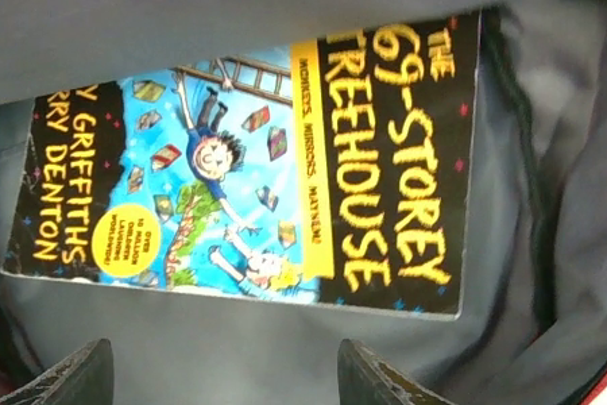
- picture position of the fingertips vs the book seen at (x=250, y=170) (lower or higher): lower
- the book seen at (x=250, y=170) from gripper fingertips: 11.0 cm
